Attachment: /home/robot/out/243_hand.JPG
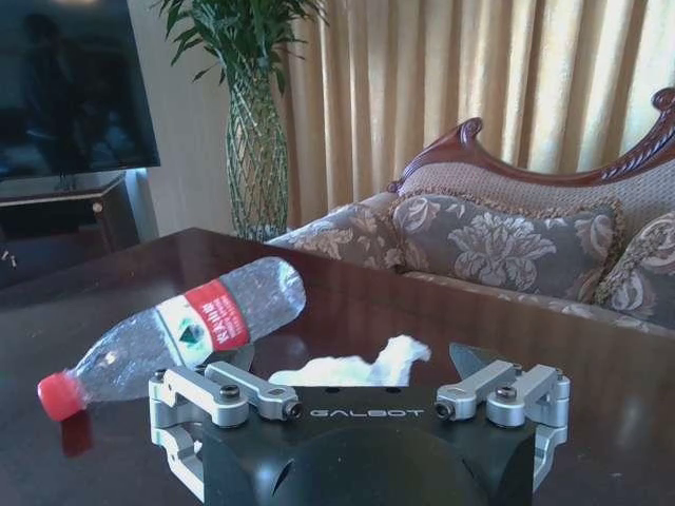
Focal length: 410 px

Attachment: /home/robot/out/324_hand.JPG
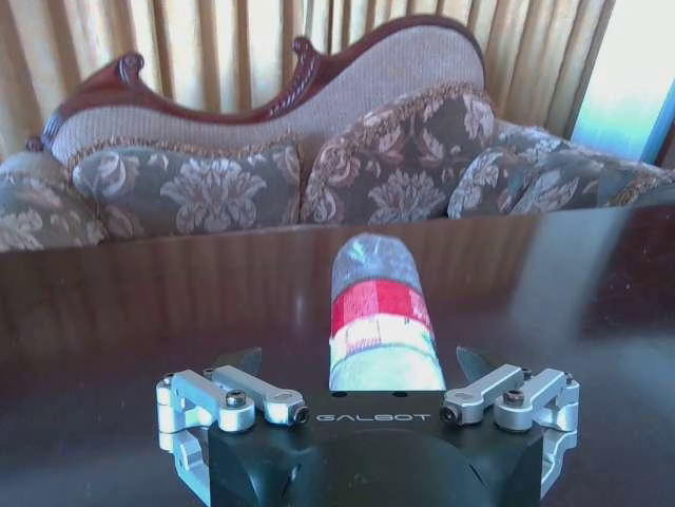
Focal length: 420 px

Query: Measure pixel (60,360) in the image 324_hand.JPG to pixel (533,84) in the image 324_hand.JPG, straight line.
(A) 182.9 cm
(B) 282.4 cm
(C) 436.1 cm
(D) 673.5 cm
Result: (B) 282.4 cm
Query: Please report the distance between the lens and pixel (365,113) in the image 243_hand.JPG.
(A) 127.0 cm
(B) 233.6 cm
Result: (B) 233.6 cm
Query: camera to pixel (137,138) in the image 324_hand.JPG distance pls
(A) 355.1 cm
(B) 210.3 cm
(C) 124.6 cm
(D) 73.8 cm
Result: (C) 124.6 cm
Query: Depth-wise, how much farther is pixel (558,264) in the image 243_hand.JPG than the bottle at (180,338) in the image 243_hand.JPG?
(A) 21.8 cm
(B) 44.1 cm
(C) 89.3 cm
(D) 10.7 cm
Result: (C) 89.3 cm
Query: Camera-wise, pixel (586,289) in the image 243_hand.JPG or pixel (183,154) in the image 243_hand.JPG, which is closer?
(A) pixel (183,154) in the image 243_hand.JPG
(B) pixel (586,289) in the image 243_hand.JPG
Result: (B) pixel (586,289) in the image 243_hand.JPG
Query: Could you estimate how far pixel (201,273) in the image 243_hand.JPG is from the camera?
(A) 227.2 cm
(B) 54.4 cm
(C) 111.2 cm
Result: (B) 54.4 cm
